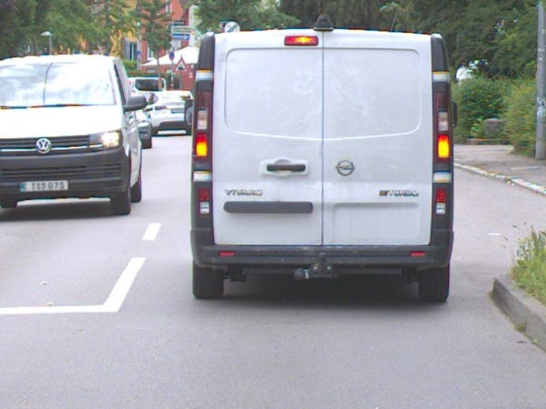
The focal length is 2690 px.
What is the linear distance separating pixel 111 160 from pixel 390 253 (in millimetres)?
13894

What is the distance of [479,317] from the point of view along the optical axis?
1879cm

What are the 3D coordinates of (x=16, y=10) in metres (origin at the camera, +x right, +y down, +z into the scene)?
(-5.32, -4.00, 56.22)

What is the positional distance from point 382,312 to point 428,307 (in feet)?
2.58

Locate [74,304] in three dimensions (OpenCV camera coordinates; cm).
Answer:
(-142, 71, 1937)

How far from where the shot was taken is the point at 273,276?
18.4 metres

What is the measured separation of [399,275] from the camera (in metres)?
18.3

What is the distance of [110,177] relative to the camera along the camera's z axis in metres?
31.9

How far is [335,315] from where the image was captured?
18683 millimetres

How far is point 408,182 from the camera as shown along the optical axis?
18.2m

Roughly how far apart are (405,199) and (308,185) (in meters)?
0.67

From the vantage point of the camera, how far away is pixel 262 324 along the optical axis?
58.8 ft

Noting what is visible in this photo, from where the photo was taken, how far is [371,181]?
1822 centimetres

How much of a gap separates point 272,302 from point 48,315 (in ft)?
5.93

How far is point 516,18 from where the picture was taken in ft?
239

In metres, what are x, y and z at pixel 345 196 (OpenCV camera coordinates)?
(0.49, -0.05, 18.26)
